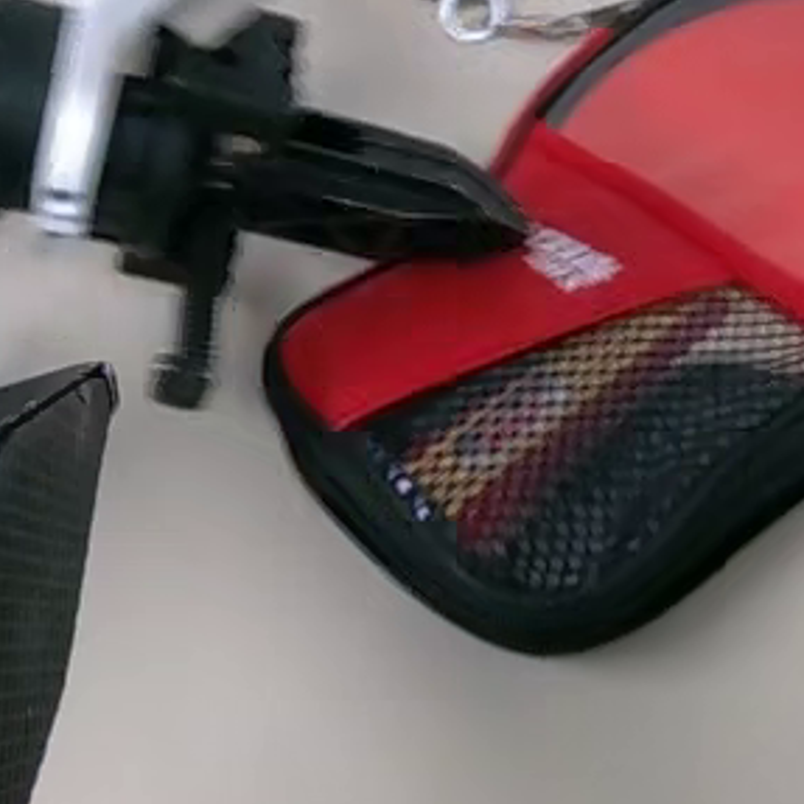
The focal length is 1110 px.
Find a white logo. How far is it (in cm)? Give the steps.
Position in the image: (564, 261)
Opposite edges: (528, 244), (603, 282)
Span in the image = √((603 − 528)² + (282 − 244)²) = 84 px
Physical span ≈ 2.3 cm
Distance = focal length × physical span / span in the image = 1110 × 2.3 / 84 = 30.4 cm
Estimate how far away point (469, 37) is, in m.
0.383
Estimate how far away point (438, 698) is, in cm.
24.4
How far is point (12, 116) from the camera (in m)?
0.239
